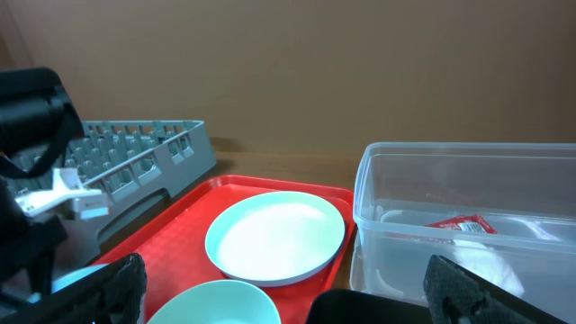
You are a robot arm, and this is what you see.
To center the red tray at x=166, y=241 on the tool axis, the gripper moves 6.8 inches left and 8.3 inches down.
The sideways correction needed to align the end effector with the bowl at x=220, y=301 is 2.4 inches left.
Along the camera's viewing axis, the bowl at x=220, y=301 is 10.9 inches out.
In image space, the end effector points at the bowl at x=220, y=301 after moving down.
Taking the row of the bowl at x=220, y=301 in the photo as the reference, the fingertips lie above it.
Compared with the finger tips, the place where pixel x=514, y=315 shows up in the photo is lower.
